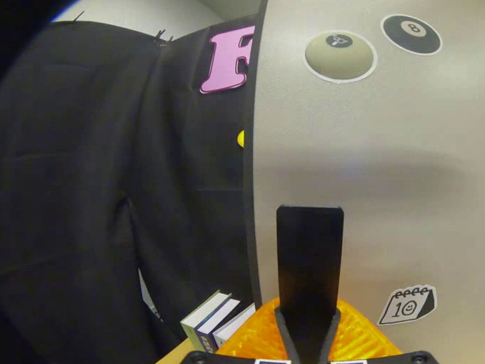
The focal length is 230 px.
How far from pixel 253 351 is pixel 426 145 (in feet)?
0.528

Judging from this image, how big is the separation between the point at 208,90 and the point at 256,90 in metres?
0.698

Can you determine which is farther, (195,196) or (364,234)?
(195,196)

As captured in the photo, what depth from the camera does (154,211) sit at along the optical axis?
85.7cm

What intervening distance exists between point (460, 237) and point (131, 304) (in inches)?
41.88

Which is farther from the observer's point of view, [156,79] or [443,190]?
[156,79]

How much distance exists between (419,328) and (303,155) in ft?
0.607

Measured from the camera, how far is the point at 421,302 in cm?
11.2

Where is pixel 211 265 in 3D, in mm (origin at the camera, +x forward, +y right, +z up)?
(760, -123, -320)

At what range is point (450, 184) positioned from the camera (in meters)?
0.105

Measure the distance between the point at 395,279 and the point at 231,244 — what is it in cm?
63.7

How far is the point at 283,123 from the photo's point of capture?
14.2 centimetres

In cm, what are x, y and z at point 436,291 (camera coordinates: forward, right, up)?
(10.8, 13.6, -9.1)

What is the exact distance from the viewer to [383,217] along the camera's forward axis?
0.122 metres

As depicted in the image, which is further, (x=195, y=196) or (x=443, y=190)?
(x=195, y=196)

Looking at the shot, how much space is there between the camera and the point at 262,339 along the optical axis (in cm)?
8.3

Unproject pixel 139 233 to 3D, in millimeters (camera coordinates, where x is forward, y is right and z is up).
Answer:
(889, -441, -221)

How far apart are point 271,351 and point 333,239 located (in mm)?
65

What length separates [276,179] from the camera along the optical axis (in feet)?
0.472

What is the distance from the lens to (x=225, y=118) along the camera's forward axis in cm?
73.1

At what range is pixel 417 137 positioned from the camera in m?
0.112
